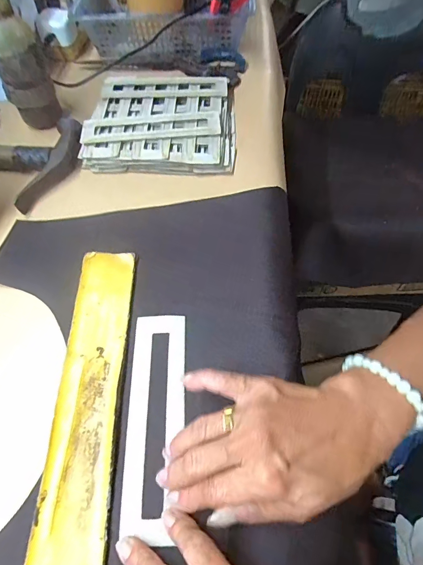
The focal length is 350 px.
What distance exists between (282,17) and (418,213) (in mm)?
1137

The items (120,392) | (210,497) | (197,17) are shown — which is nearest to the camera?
(210,497)

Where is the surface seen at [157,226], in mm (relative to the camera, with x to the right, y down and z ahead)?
(-54, -57, 355)

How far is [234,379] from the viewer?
0.24 m

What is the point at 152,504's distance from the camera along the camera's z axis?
0.769ft

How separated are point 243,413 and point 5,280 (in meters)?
0.24

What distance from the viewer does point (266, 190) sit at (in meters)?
0.37

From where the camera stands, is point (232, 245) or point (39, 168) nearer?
point (232, 245)

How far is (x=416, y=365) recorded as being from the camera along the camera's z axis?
0.24 metres

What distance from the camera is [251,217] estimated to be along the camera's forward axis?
0.36 meters

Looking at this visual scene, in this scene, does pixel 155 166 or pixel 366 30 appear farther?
pixel 366 30

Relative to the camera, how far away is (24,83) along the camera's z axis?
372 mm

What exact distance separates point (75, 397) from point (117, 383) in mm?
32

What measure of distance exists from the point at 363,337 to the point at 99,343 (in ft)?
3.36

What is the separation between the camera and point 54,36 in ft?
1.54

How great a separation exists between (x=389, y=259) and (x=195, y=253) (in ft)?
1.47

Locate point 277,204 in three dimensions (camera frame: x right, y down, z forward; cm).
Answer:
(6.9, -8.2, 37.2)

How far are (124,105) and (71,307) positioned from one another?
265 mm

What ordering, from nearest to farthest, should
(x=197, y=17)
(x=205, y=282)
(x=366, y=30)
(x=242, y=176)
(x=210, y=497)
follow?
(x=210, y=497), (x=205, y=282), (x=197, y=17), (x=242, y=176), (x=366, y=30)

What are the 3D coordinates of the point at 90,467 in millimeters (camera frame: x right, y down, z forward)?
(-83, 127, 242)

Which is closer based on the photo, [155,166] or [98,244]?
[98,244]

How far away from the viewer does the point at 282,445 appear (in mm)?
199

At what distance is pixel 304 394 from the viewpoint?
228 millimetres
